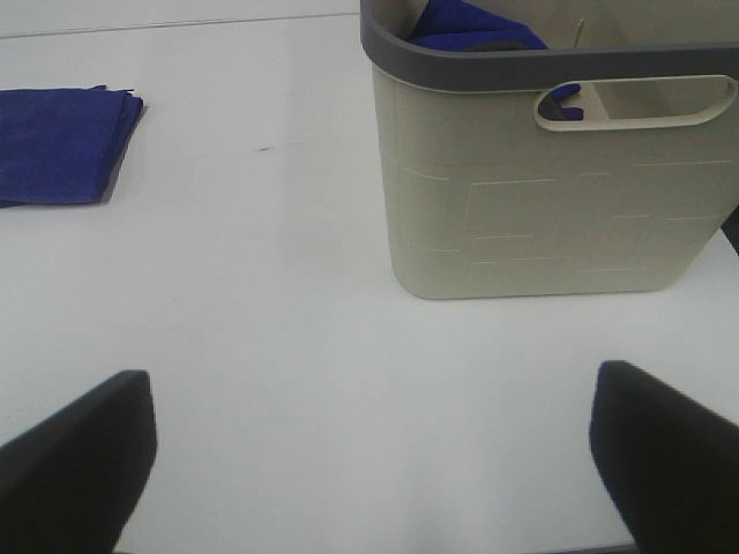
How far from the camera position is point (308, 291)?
17.47 inches

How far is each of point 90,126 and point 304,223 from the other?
0.798 feet

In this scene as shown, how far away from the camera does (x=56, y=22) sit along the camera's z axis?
2.322 feet

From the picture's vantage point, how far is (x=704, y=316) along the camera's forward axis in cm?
41.8

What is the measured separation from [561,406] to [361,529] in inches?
5.86

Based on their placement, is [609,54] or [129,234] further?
[129,234]

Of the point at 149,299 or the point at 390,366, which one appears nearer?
the point at 390,366

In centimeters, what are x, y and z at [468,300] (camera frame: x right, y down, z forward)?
(7.4, 3.3, 43.3)

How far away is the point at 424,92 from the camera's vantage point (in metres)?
0.279

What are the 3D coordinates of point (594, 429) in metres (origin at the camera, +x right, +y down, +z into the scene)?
(0.047, 0.036, 0.121)

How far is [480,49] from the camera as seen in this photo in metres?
0.563

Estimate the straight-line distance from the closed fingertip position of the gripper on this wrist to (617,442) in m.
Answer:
0.048

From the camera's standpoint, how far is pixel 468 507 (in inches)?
13.44

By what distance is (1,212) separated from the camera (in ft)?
1.660

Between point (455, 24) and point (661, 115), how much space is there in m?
0.239

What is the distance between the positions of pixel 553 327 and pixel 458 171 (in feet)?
0.531

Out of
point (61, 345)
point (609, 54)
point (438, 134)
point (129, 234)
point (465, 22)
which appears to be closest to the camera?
point (609, 54)

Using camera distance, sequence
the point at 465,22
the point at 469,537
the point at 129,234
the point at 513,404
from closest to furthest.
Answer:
the point at 469,537 < the point at 513,404 < the point at 129,234 < the point at 465,22

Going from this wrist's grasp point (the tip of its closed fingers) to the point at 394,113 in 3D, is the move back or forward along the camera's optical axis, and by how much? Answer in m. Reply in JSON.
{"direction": "forward", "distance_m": 0.186}

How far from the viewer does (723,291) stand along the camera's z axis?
432 mm

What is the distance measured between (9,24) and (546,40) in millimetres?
633

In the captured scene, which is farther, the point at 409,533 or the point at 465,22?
the point at 465,22

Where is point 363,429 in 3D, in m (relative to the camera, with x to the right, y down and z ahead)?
(-0.004, 0.111, 0.373)

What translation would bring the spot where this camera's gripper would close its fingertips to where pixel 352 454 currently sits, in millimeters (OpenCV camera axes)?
(-11, 92, 243)

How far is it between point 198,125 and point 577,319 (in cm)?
39.8

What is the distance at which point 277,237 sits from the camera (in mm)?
480

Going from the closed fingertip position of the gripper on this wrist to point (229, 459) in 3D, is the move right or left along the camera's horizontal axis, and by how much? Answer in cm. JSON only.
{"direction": "left", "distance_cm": 8.8}
